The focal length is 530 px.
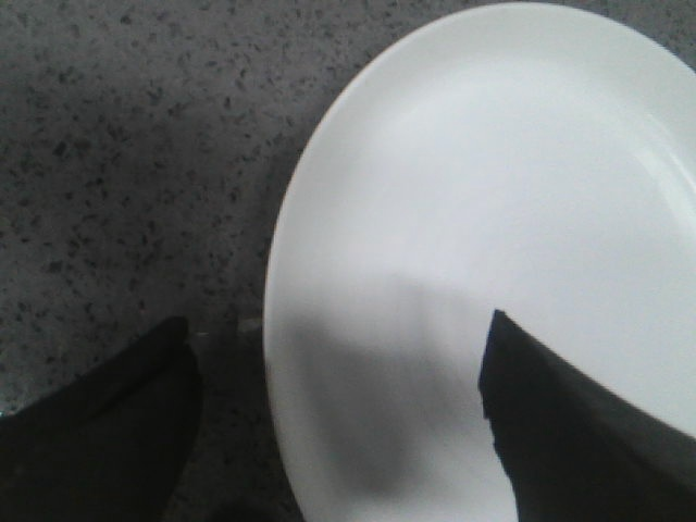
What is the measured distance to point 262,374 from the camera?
0.14m

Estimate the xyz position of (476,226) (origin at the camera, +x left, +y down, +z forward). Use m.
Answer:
(-0.040, -0.003, 0.167)

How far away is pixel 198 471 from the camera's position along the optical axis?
0.432 ft

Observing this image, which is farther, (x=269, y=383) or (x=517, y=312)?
(x=517, y=312)

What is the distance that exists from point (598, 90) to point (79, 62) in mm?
161

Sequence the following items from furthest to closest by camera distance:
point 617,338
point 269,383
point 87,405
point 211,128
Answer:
point 617,338 > point 211,128 > point 269,383 > point 87,405

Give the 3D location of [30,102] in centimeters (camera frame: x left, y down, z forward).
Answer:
(7.9, -3.3, 13.4)

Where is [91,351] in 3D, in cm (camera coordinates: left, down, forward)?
(6.2, 2.7, 12.9)

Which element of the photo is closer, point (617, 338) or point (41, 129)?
point (41, 129)

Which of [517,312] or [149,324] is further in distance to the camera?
[517,312]

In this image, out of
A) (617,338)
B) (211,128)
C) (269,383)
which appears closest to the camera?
(269,383)

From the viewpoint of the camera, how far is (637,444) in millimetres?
70

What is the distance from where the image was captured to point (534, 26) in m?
0.17

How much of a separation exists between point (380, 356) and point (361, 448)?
25 mm

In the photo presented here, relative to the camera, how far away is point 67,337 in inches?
5.03

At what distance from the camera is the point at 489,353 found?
4.61 inches

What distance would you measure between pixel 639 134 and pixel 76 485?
0.20 m

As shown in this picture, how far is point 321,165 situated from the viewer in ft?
0.44

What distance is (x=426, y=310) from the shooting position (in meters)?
0.16

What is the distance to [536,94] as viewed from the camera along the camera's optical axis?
177 mm

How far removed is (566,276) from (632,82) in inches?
2.78

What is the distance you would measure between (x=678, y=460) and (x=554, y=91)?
0.458 feet
